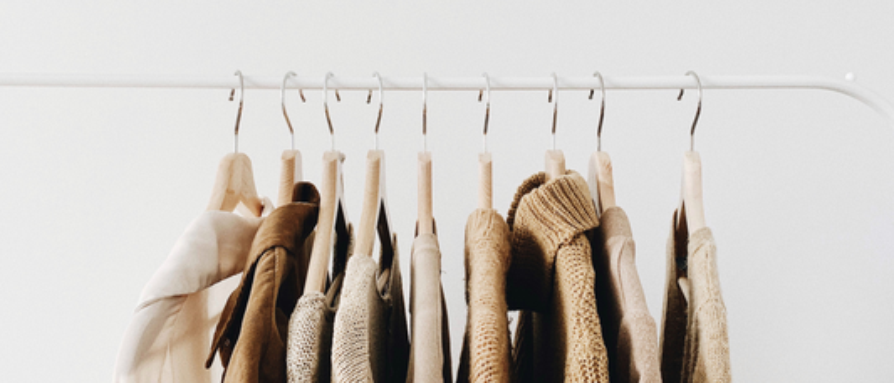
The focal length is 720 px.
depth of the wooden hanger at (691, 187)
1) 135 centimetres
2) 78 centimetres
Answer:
2) 78 centimetres
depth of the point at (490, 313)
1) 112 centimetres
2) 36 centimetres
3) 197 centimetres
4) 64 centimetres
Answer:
4) 64 centimetres
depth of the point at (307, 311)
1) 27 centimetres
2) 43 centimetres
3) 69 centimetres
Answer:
3) 69 centimetres
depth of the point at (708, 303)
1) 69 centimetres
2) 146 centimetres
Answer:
1) 69 centimetres
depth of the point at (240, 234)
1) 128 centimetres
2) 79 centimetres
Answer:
2) 79 centimetres
